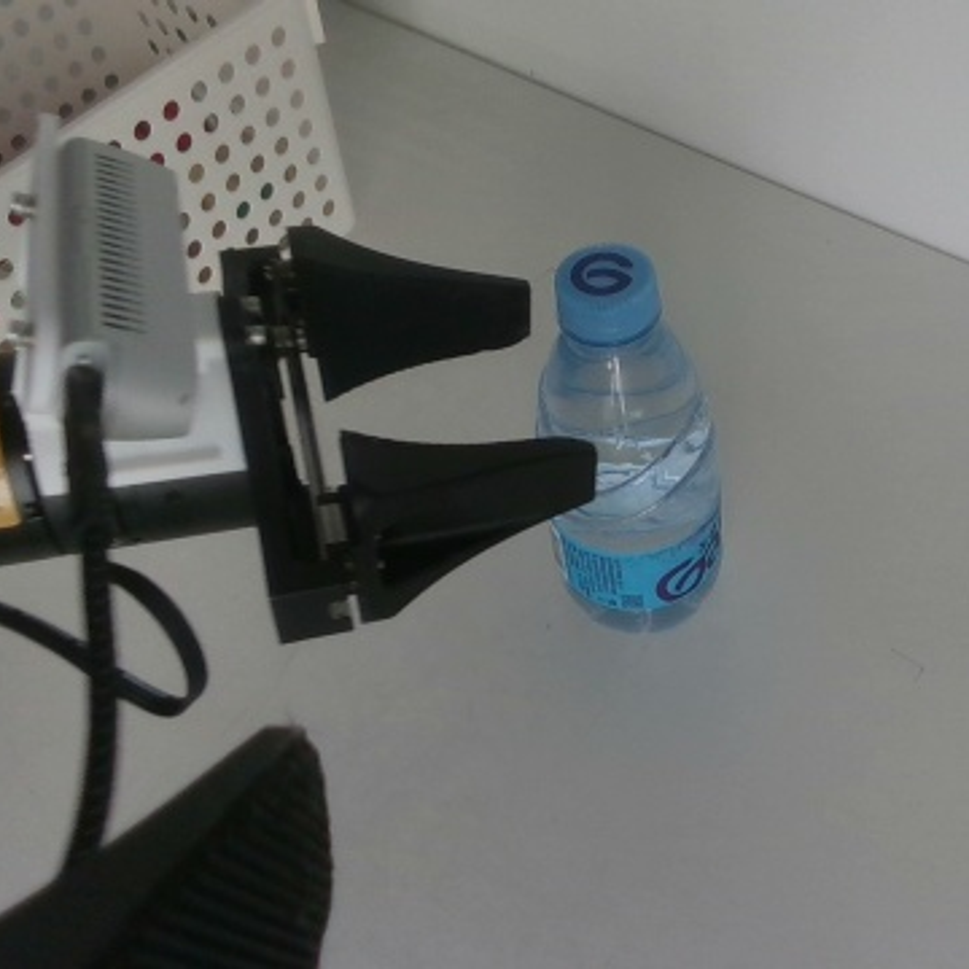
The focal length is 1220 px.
Question: In the direction the fingers point, how far is the blue cap at (606, 278) ahead of the jaws?
Answer: 0.275 m in the pointing direction.

Question: whats the distance gripper tips -> the bottle at (623, 402)
Answer: Roughly 0.283 m.

Question: Is the blue cap at (606, 278) on the gripper's right or left side?
Answer: Pretty sure it's left.

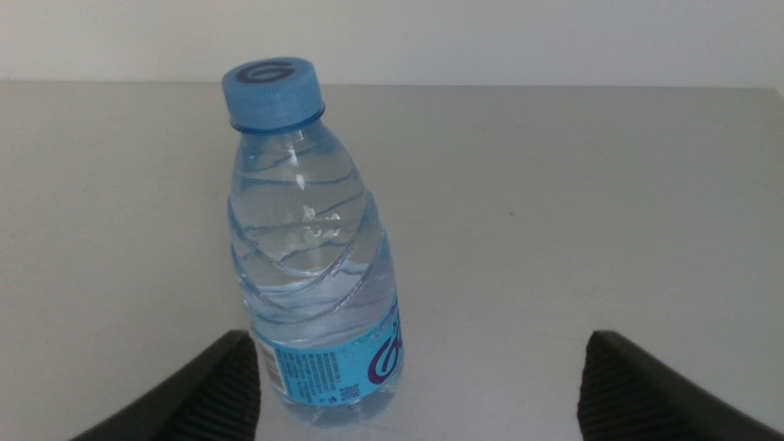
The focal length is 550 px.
Question: In the direction the fingers point, how far is the bottle at (311, 256) ahead of the jaws?
Answer: 0.083 m in the pointing direction.

Question: whats the distance gripper tips -> the blue cap at (271, 86)
Answer: Roughly 0.114 m.

Question: Is the bottle at (311, 256) on the gripper's right or left side?
Answer: Pretty sure it's left.

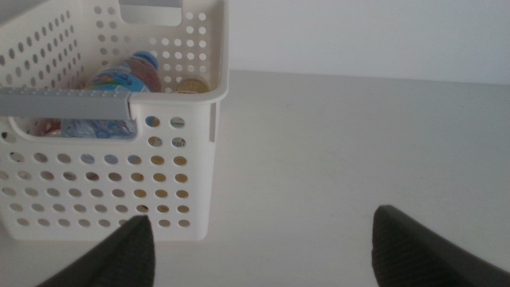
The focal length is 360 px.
Question: In the direction the fingers point, how far is the bottle at (130, 76) ahead of the jaws?
Answer: 0.232 m in the pointing direction.

Question: whats the distance gripper tips -> the blue cap at (142, 54)
Answer: Roughly 0.336 m.

Question: Is the bottle at (130, 76) on the gripper's right or left side?
Answer: Pretty sure it's left.

